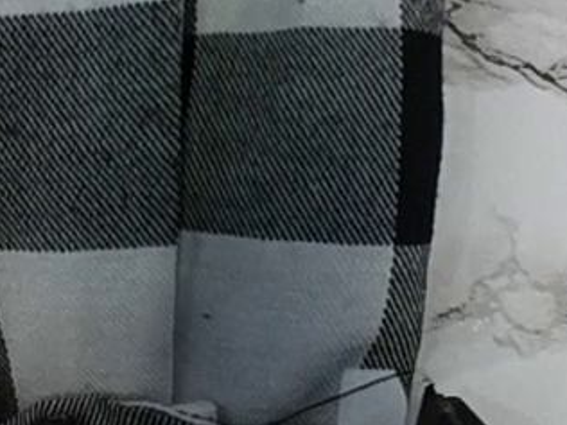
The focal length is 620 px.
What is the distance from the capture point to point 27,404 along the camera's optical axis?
0.099 meters

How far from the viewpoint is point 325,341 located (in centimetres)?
10.0

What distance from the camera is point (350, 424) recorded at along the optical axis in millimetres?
101

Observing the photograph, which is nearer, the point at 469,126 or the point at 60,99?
the point at 60,99

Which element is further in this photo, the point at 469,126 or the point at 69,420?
the point at 469,126

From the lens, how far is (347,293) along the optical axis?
9.9cm

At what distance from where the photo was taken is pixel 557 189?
115 millimetres

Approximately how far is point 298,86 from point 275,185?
0.64 inches

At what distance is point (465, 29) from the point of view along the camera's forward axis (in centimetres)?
11.8

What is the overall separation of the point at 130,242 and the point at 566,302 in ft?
0.273

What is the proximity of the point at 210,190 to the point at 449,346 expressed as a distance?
2.12 inches

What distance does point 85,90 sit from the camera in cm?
9.2

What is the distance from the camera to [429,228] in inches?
3.98

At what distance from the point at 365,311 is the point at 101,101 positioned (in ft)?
0.176

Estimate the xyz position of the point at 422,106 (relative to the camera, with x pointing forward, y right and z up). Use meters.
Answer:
(0.098, 0.023, 0.017)

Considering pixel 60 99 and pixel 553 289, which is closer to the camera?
pixel 60 99

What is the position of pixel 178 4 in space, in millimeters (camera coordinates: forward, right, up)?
(93, -17, 33)

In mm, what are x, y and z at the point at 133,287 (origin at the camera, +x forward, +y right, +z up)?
(98, -24, -12)

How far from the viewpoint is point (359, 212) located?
0.321 ft

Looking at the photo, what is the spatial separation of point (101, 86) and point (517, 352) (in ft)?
0.296
